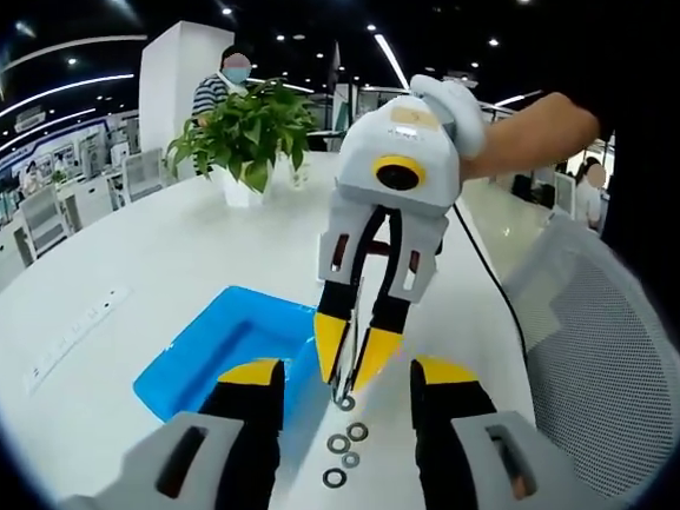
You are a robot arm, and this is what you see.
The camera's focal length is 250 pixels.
(1) For this image, determine the depth of pixel [502, 269].
Solution: 199.1 cm
(2) Is pixel [184, 409] in excess of 10 cm from the lens? Yes or no?
Solution: yes
(3) Can you estimate how far pixel [281, 339] is from pixel [329, 230]?
Solution: 15.8 cm
